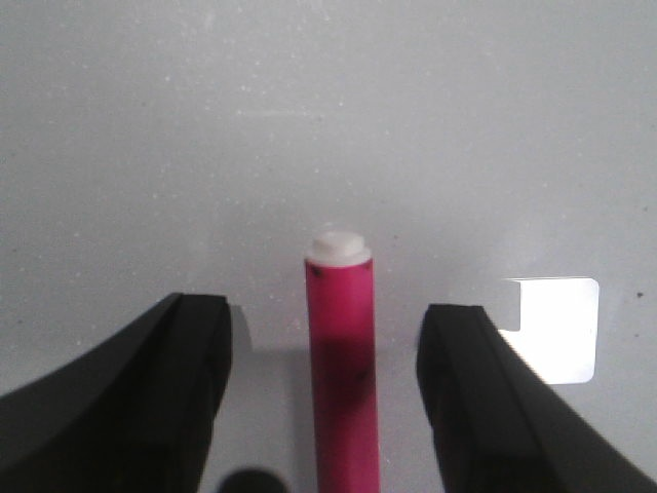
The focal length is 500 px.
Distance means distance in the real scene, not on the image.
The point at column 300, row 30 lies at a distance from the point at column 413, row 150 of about 0.035m.
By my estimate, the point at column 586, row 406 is 0.123m from the camera.
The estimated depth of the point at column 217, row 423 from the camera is 0.121m.
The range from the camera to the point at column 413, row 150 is 0.113m.
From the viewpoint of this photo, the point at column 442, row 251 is 0.116m away.
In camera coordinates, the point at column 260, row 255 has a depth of 0.115m.
